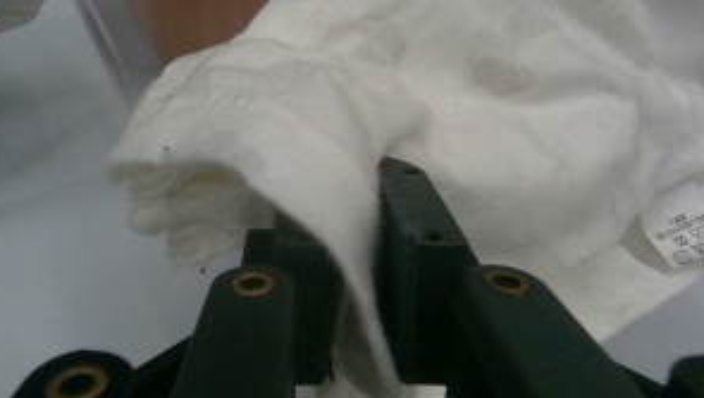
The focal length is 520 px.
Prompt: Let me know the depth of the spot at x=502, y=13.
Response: 156 mm

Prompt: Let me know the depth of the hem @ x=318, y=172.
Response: 90 mm

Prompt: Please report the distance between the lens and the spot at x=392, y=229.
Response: 87 mm

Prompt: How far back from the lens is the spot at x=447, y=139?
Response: 137 mm

